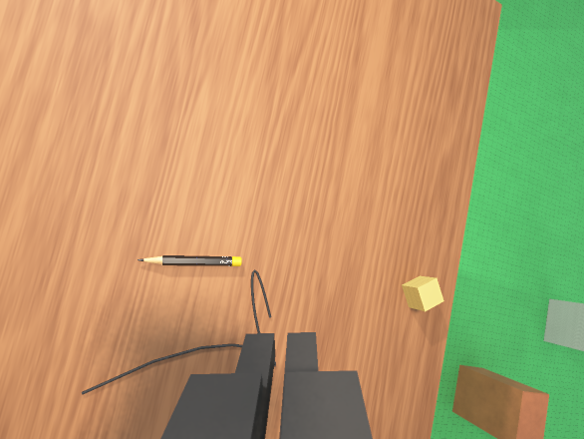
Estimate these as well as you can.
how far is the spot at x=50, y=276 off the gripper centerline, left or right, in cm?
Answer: Left by 22 cm
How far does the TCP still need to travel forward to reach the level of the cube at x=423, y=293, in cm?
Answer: 26 cm
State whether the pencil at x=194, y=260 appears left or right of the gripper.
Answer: Left
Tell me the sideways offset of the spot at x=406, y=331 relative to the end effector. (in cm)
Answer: Right by 14 cm
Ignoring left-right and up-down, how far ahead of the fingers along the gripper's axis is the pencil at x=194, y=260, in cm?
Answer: 21 cm
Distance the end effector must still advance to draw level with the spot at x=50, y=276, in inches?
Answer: 7 in
